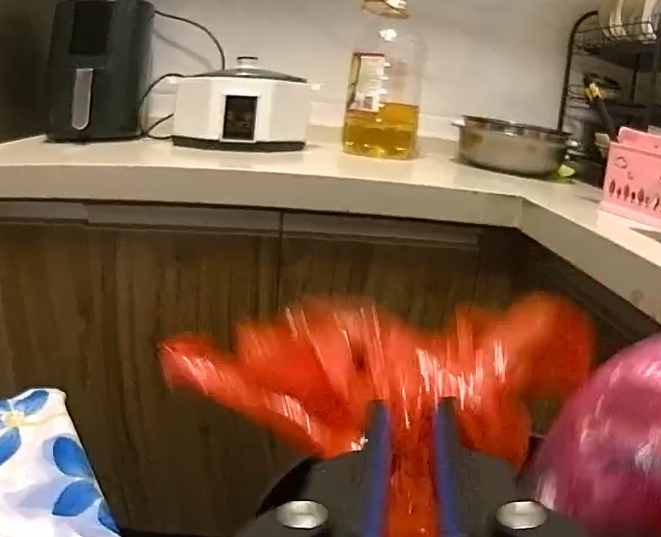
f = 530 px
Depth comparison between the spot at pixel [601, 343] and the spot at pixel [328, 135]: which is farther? spot at pixel [328, 135]
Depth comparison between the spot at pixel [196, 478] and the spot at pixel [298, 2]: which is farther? spot at pixel [298, 2]
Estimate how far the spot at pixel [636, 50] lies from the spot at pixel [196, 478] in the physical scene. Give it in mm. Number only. 1278
